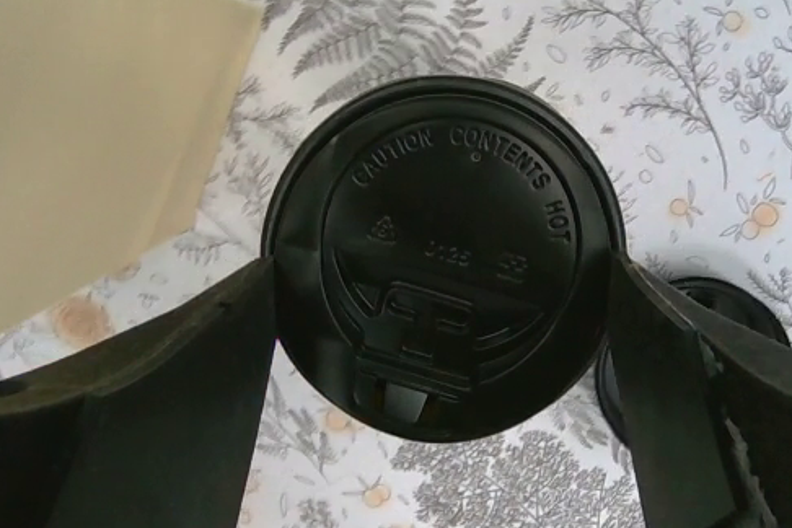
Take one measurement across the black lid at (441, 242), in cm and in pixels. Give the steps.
True size ≈ 8.7 cm
Endpoints: (401, 436), (476, 80)
Apparent size = √((476 - 401)² + (436 - 80)²) = 364 px
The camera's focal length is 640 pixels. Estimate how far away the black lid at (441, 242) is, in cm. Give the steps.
Distance = focal length · true size / apparent size = 640 · 8.7 / 364 = 15.3 cm
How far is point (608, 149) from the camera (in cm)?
30.5
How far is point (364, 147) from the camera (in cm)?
14.5
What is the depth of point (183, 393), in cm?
9.2
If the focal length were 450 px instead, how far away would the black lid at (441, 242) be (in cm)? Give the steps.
Distance = focal length · true size / apparent size = 450 · 8.7 / 364 = 10.8 cm
